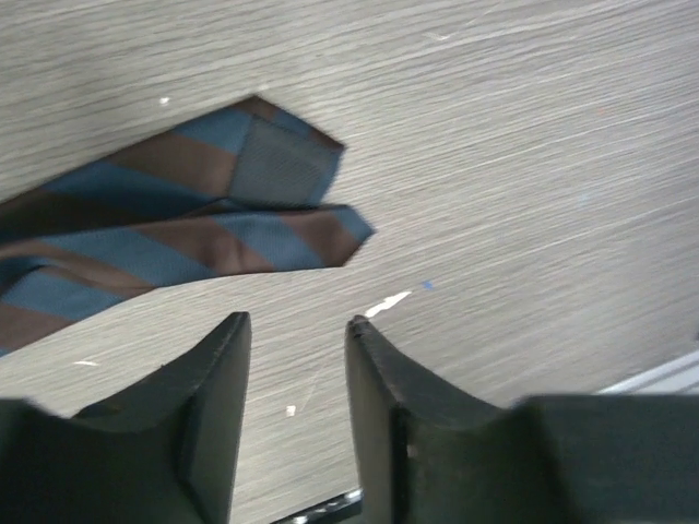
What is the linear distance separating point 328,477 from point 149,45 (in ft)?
0.96

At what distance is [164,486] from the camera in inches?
2.29

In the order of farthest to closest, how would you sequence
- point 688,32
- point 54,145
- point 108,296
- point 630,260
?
point 630,260, point 688,32, point 108,296, point 54,145

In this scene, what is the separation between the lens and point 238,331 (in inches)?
4.90

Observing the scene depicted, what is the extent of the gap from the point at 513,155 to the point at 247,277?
0.544 feet

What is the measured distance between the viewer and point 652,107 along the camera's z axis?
305mm

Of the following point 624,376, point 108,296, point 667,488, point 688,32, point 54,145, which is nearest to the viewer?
point 667,488

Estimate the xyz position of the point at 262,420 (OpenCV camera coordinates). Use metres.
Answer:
(-0.054, 0.099, 0.289)

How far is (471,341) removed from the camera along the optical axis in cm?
33.0

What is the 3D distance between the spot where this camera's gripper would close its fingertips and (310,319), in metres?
0.12

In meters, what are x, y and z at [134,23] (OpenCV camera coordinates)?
(-0.085, -0.095, 0.180)

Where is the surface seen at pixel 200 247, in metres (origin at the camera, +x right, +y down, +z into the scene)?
(-0.069, -0.007, 0.214)

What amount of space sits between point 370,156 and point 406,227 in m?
0.05

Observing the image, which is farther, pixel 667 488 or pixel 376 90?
pixel 376 90

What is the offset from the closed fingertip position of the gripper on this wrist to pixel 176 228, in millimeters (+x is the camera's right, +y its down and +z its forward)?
(-60, -35, 56)

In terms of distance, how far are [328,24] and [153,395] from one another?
185mm

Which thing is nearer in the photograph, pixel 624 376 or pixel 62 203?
pixel 62 203

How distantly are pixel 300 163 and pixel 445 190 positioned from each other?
0.292 ft

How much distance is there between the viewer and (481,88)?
25.3 centimetres

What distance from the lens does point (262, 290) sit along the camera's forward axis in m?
0.25

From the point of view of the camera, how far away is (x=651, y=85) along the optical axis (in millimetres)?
297

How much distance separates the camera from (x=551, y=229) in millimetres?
315

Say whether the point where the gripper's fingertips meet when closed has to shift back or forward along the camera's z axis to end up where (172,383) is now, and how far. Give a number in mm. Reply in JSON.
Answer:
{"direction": "back", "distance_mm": 62}

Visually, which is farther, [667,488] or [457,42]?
[457,42]

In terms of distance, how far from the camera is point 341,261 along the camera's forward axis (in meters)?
0.26

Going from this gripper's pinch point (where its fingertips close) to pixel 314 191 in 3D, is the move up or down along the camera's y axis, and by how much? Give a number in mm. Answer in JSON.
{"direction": "up", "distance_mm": 55}

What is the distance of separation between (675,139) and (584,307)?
125mm
